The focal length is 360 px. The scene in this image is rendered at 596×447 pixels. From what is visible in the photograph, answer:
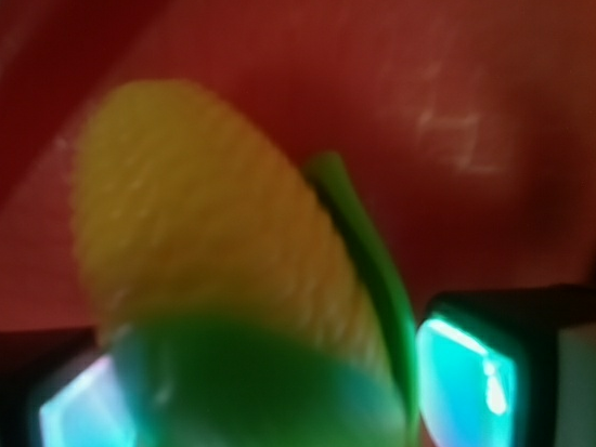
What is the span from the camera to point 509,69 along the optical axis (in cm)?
7.0

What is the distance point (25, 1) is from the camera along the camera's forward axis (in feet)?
0.204

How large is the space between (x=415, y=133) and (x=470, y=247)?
0.097 feet

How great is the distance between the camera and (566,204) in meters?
0.078

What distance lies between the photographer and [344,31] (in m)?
0.068

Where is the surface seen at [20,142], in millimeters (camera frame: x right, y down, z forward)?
(-62, -18, 73)

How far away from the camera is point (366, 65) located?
70mm

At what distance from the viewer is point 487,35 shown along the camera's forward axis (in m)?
0.068

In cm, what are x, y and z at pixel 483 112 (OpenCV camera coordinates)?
(3.8, -2.3, 7.3)

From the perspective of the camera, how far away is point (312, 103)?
0.236 ft

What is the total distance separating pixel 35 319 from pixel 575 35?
0.145m

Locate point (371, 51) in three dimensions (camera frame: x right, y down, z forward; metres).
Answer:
(0.014, -0.034, 0.069)

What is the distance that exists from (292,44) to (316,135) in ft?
0.060

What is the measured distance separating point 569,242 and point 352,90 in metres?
0.061

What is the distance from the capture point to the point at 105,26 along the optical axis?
64 millimetres

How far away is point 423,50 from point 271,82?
0.030 meters

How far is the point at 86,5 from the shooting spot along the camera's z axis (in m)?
0.062

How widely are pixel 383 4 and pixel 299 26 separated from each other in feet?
0.054
